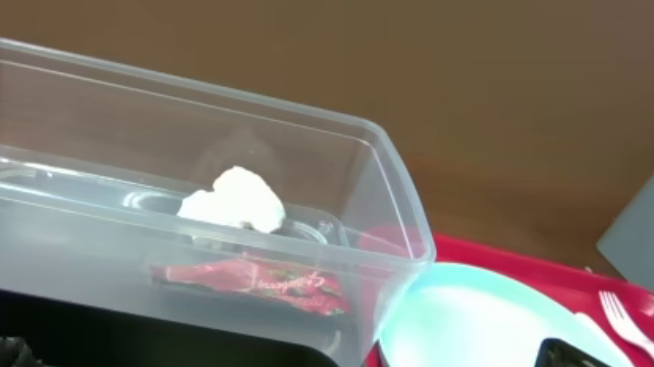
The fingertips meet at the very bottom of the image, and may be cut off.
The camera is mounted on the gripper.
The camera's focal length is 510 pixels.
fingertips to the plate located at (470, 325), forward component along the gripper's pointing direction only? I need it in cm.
~22.5cm
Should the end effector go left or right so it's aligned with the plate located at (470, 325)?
Right
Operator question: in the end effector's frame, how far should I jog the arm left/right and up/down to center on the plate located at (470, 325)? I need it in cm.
13.5cm right; 19.0cm down
